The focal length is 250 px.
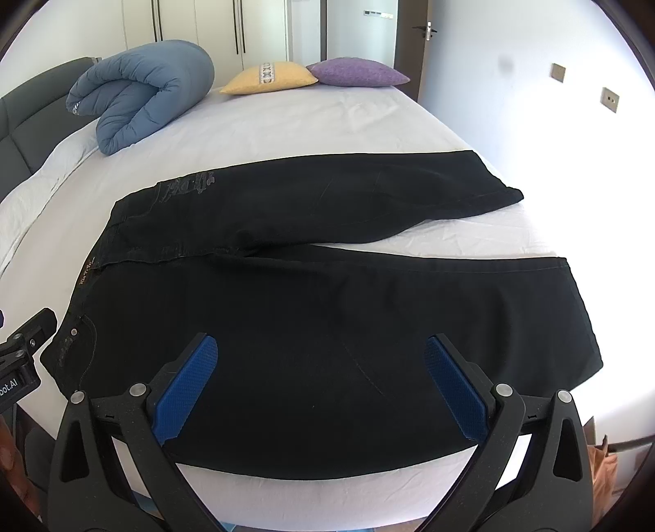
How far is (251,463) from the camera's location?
0.158 meters

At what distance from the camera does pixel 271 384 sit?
206 mm

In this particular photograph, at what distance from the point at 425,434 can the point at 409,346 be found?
92mm

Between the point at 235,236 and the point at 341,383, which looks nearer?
the point at 341,383

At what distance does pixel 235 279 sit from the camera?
27.3 centimetres

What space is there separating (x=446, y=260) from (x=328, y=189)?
0.199 m

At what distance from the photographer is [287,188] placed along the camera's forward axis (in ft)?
1.202

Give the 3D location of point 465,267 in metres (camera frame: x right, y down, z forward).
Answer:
(0.180, 0.002, 0.286)

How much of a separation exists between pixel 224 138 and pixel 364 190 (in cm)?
39.0

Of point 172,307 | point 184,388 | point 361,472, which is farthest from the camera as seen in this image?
point 172,307

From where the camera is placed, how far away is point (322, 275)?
27.8cm

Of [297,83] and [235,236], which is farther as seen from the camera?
[297,83]

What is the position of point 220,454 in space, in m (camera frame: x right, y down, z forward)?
(-0.095, 0.170, 0.159)

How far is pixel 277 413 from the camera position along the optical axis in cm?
18.9

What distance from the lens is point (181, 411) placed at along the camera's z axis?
0.068m

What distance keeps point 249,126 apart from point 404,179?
429 millimetres

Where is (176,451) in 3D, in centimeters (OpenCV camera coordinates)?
(-14.2, 17.6, 15.2)

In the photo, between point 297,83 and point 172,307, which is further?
point 297,83

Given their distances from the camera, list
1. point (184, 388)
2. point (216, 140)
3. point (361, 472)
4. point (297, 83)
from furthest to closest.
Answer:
point (297, 83) > point (216, 140) > point (361, 472) > point (184, 388)

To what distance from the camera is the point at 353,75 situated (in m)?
0.730

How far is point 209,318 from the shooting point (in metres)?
0.243

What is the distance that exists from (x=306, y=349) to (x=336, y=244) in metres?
0.139

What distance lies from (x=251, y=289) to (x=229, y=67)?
2717 millimetres
